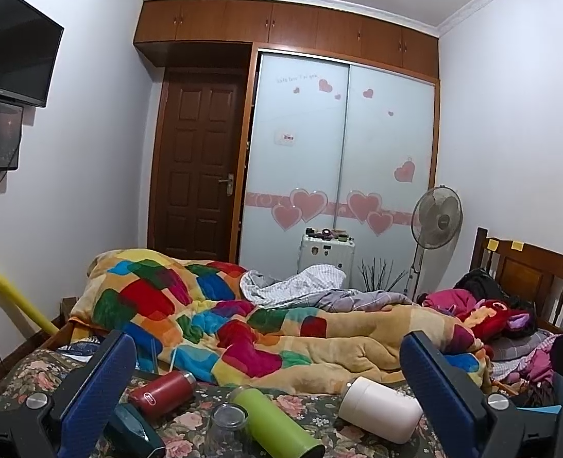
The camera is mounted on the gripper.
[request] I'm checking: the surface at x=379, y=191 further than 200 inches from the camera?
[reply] no
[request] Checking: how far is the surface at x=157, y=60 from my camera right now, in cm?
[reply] 252.9 centimeters
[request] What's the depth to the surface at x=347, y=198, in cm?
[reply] 239.2 centimeters
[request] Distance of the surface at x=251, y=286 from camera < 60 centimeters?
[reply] no
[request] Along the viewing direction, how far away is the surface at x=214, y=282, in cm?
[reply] 121.7 centimeters
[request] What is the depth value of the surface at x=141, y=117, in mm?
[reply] 2650 millimeters
